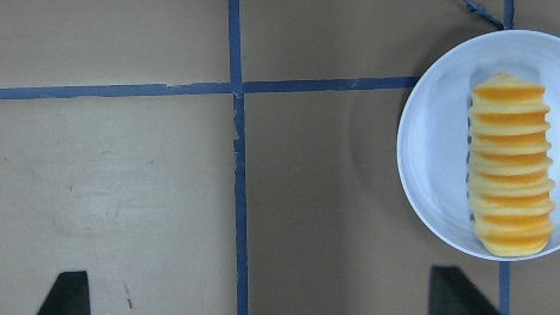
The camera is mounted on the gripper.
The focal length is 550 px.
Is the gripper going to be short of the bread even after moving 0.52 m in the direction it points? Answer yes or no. No
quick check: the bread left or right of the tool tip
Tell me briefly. right
